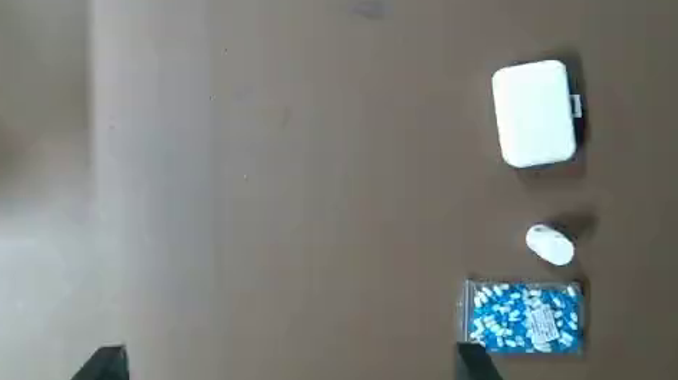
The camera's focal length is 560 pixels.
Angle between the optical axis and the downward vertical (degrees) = 10
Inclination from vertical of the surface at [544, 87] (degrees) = 87
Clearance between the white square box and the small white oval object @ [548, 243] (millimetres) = 70
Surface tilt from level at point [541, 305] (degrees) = 4
